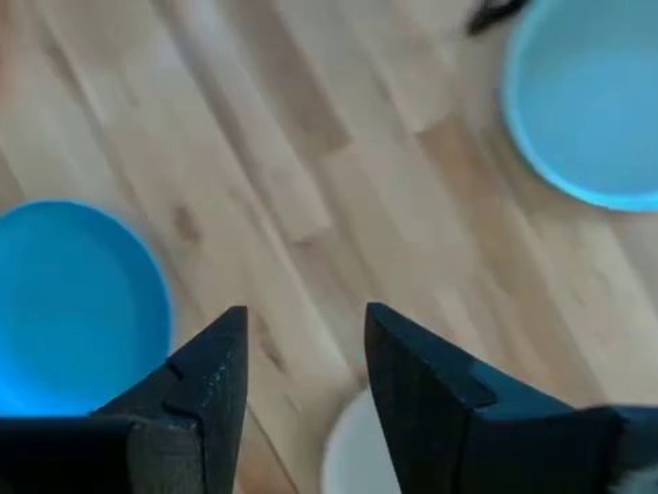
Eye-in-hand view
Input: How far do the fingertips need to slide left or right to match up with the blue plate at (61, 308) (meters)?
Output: Left 0.193 meters
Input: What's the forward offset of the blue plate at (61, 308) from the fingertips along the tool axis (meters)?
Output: 0.253 meters
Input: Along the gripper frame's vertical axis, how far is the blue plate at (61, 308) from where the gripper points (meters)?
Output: Down 0.132 meters
